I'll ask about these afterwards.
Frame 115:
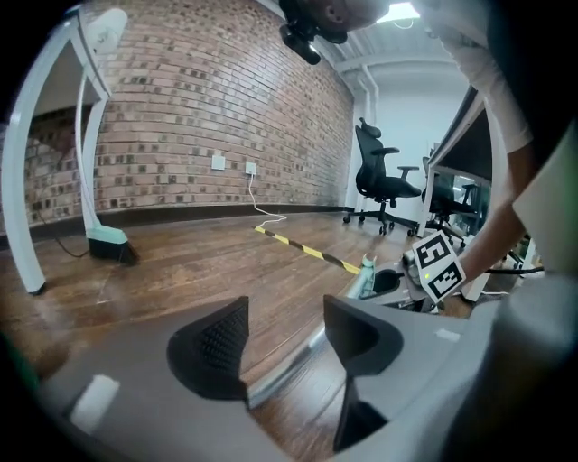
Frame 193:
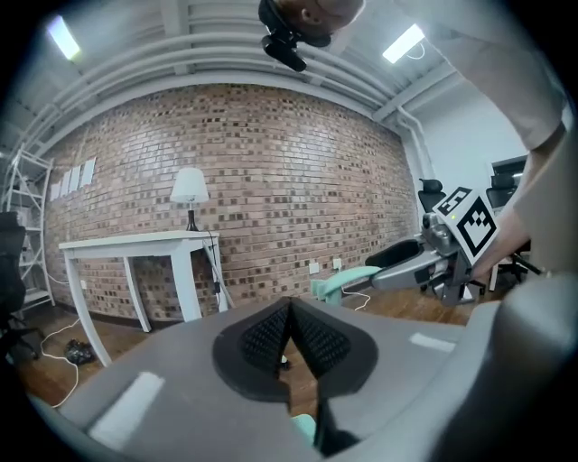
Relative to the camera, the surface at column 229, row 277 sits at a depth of ninety-two centimetres.
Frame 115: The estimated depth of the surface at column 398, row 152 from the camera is seventy-five centimetres.
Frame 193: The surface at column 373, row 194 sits one hundred sixty-one centimetres from the camera.
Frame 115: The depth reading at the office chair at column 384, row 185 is ninety-nine centimetres.
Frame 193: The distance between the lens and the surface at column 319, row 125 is one hundred thirty-eight centimetres.
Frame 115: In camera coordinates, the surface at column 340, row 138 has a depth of one hundred seventy-nine centimetres.
